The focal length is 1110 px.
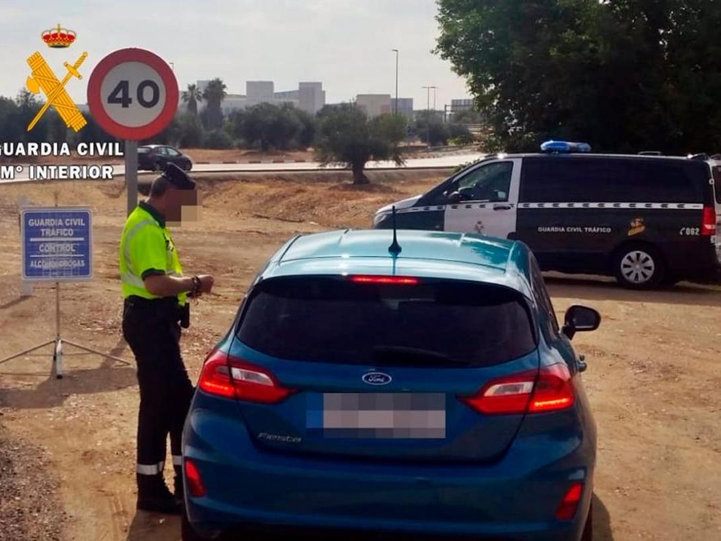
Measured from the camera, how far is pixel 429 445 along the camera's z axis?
13.5 ft

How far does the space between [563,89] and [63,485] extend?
16.9m

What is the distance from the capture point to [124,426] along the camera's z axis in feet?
24.6

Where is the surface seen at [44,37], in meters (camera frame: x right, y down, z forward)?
(-7.94, -5.86, 27.90)

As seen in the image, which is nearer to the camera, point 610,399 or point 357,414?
point 357,414

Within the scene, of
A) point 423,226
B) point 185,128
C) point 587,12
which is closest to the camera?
point 423,226

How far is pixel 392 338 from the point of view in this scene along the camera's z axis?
167 inches

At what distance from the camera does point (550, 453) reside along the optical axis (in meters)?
4.17

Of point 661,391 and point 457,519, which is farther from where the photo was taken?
point 661,391

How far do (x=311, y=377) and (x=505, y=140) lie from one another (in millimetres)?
20383

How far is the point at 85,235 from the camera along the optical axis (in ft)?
32.2

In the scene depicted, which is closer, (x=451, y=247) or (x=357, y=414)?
(x=357, y=414)

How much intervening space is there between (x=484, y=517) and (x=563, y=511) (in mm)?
338

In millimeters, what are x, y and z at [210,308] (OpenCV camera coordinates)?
(-1734, 439, 12820)

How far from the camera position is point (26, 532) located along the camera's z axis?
216 inches

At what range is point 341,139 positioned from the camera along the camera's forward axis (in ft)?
149

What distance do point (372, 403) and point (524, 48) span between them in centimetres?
1878

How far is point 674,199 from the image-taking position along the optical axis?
16.2m

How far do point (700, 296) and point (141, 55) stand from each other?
35.5 feet

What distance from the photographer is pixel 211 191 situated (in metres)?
39.1

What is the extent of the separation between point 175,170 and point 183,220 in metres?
0.26

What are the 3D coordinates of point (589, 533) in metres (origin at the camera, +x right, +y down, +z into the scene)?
(1.02, 1.17, 4.93)

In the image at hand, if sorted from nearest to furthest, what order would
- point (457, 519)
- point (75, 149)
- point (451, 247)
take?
1. point (457, 519)
2. point (451, 247)
3. point (75, 149)
